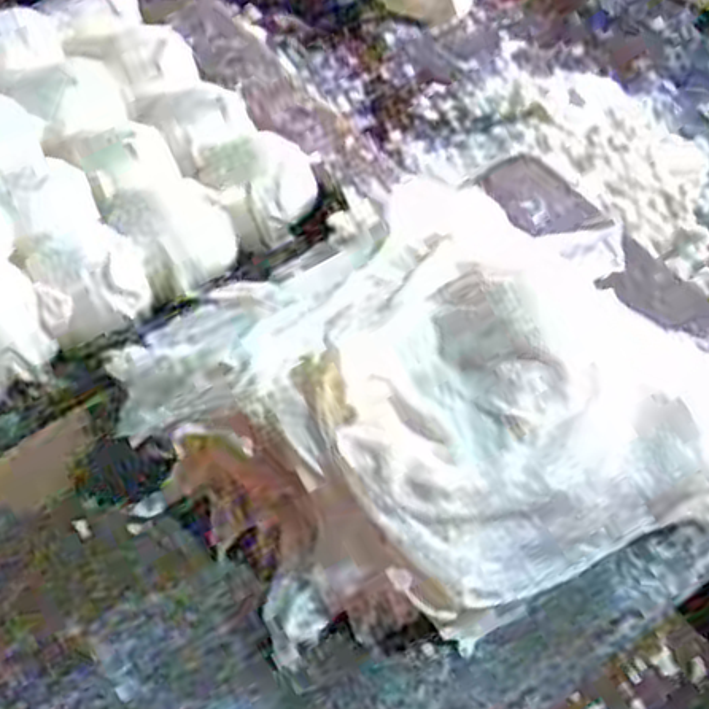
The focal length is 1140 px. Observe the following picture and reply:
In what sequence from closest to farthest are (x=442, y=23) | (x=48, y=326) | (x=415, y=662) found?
(x=415, y=662) < (x=48, y=326) < (x=442, y=23)

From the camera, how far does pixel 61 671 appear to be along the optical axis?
446 mm

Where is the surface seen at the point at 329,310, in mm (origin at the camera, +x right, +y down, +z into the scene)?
(-10, -19, 482)

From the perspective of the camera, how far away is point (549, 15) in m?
0.79

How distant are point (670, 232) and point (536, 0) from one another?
0.730ft

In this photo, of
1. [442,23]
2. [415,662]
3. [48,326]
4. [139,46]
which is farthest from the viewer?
[442,23]

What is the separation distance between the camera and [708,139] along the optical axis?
2.430 ft

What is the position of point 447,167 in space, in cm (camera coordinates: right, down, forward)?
(5.8, -11.6, 70.4)

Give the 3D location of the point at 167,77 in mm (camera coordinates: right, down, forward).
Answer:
(-113, -168, 679)

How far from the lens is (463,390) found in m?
0.47

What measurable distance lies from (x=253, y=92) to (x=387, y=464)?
322 mm

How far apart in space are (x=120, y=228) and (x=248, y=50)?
0.16 meters

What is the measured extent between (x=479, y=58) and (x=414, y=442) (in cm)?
39.0

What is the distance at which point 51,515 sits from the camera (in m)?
0.48

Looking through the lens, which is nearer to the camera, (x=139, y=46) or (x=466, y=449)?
(x=466, y=449)

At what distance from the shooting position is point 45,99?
662 mm

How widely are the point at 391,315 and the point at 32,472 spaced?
0.555 feet

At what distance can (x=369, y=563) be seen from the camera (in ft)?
1.49

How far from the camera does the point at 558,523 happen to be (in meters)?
0.46

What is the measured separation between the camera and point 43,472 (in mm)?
493

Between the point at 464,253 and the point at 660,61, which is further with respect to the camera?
the point at 660,61

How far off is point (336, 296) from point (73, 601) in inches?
6.48
